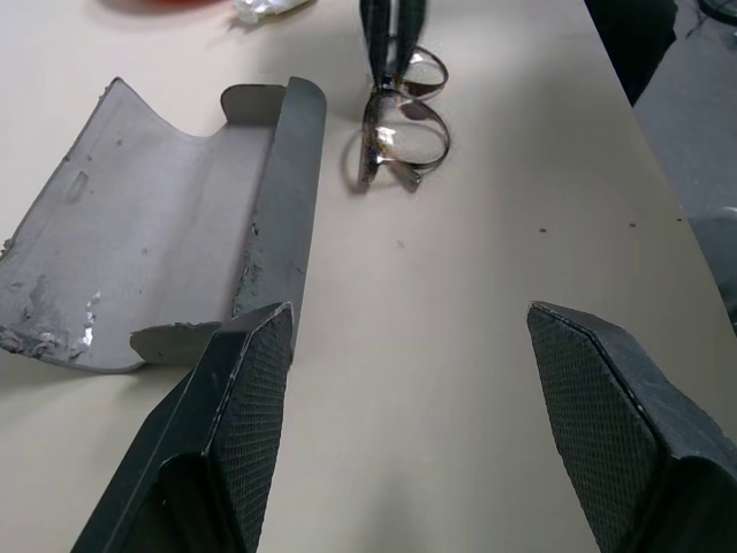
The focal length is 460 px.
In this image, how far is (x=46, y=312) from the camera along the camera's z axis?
0.17 m

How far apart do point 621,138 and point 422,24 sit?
0.12 metres

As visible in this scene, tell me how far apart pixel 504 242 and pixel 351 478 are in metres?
0.11

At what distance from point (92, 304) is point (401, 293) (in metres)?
0.13

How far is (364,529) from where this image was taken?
13.2cm

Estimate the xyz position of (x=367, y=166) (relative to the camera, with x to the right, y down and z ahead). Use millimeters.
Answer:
(0, -57, 229)

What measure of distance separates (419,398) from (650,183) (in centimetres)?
15.0

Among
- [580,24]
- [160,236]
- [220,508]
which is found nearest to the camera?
[220,508]

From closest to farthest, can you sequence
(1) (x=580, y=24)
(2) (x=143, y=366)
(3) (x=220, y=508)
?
(3) (x=220, y=508) → (2) (x=143, y=366) → (1) (x=580, y=24)

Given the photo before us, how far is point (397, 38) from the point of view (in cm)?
23.6

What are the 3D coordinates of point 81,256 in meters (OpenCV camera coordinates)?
(-0.122, -0.010, 0.192)

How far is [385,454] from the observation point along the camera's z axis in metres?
0.14

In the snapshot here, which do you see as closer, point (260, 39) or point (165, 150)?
point (165, 150)

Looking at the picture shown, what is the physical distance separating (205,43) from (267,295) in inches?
10.65

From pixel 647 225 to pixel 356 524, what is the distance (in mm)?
167

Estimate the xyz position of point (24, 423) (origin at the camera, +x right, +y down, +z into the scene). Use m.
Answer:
(-0.126, 0.053, 0.166)

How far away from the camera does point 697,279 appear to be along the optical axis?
0.575ft

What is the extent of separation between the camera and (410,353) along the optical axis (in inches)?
6.51

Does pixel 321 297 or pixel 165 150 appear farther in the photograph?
pixel 165 150

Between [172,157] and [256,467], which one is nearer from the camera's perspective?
[256,467]

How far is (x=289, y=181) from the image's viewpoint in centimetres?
20.1

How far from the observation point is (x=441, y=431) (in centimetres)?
14.6

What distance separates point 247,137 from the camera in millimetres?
254
